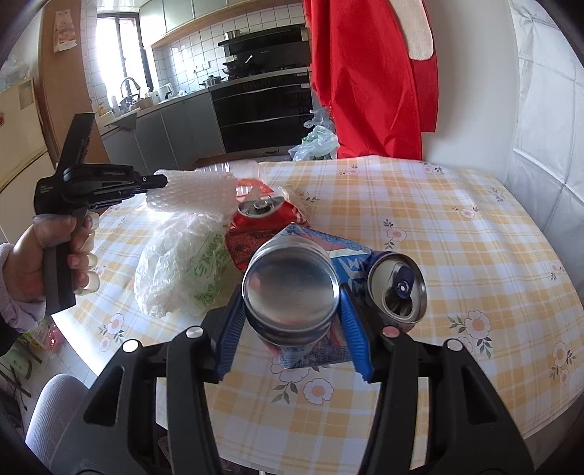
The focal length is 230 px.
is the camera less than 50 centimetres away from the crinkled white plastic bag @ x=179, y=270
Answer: yes
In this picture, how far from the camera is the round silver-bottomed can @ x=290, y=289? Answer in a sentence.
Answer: The distance from the camera to the round silver-bottomed can @ x=290, y=289 is 11.0 centimetres.
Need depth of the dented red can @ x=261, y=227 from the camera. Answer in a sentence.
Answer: The camera is separated from the dented red can @ x=261, y=227 by 23.3 centimetres.
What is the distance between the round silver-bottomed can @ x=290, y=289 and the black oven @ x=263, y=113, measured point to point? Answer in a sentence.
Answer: A straight line from the round silver-bottomed can @ x=290, y=289 to the black oven @ x=263, y=113 would be 199.0 centimetres long.
